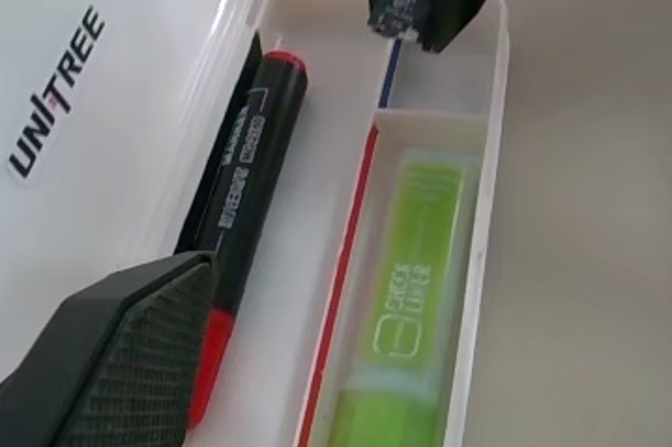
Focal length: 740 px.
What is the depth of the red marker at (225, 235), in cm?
20.4
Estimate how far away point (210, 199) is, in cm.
21.5
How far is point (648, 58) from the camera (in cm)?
24.2
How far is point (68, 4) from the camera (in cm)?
18.3
